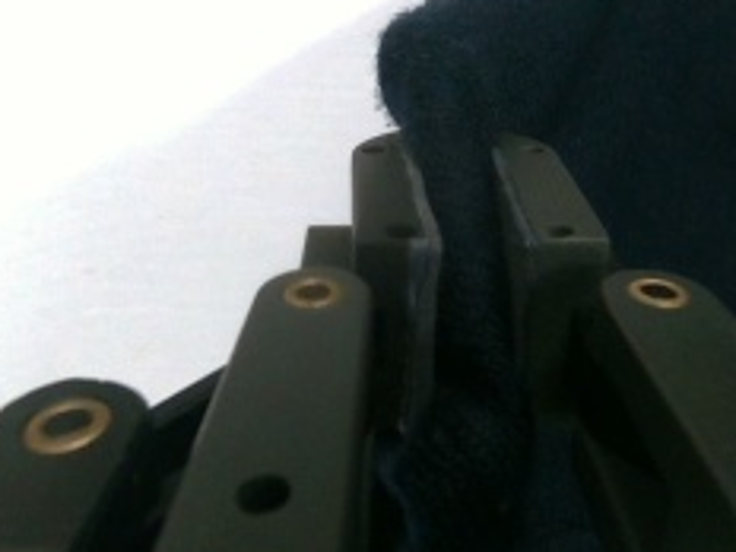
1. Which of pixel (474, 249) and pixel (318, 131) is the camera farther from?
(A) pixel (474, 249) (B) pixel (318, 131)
(B) pixel (318, 131)
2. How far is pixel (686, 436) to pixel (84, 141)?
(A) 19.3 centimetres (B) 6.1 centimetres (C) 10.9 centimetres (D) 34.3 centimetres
(A) 19.3 centimetres
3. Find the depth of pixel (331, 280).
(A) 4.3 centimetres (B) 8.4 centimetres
(B) 8.4 centimetres
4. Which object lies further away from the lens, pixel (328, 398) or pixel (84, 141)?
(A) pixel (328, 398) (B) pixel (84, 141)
(B) pixel (84, 141)
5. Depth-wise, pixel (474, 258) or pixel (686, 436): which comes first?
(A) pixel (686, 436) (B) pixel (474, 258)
(A) pixel (686, 436)
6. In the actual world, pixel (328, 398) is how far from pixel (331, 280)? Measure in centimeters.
2.2 centimetres
